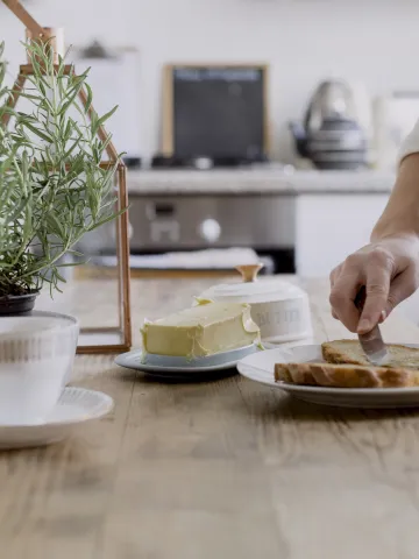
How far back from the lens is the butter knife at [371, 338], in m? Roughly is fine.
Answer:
1.56 meters.
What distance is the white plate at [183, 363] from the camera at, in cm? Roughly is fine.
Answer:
About 150 centimeters from the camera.
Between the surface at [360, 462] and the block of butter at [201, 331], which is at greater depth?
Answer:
That's the block of butter at [201, 331].
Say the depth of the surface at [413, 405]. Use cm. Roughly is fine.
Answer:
I'd say 138 centimeters.
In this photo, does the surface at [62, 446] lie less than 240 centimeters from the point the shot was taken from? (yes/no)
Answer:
yes
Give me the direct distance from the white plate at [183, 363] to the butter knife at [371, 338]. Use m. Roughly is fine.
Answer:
0.22 meters or so.
